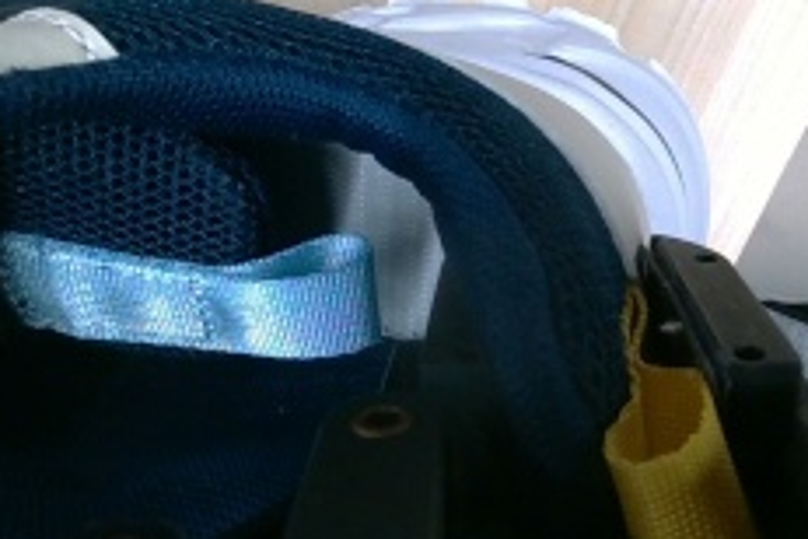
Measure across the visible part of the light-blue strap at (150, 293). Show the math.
True span ≈ 4.9 cm
Edges: (4, 292), (371, 296)
Apparent span = √((371 - 4)² + (296 - 292)²) = 367 px
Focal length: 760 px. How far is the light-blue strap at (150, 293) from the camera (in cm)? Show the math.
Distance from the camera = focal length · true span / apparent span = 760 · 4.9 / 367 = 10.1 cm
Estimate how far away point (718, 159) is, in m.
0.29
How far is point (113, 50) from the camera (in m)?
0.08
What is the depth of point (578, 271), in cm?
8.6
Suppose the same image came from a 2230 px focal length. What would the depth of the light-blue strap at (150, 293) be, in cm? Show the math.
Distance from the camera = focal length · true span / apparent span = 2230 · 4.9 / 367 = 29.8 cm
